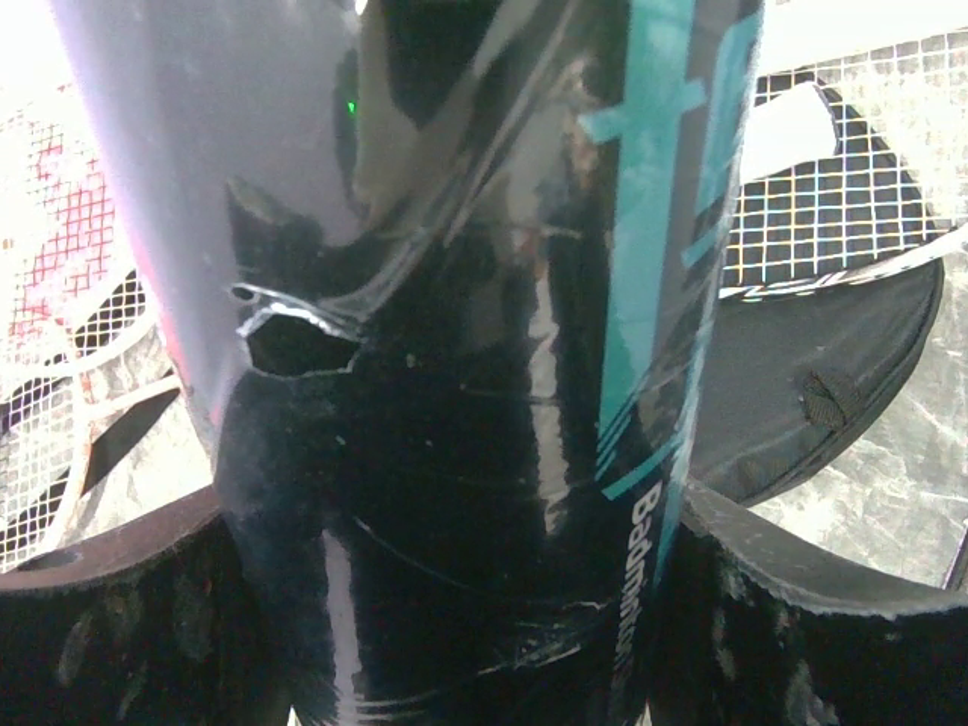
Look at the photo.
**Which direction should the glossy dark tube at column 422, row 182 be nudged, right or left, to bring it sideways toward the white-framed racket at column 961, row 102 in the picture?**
Right

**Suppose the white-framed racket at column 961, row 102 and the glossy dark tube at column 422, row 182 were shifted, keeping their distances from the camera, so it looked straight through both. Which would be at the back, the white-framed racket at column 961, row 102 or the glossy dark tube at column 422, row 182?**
The white-framed racket

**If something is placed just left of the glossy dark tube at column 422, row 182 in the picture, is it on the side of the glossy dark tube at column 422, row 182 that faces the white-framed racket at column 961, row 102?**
No

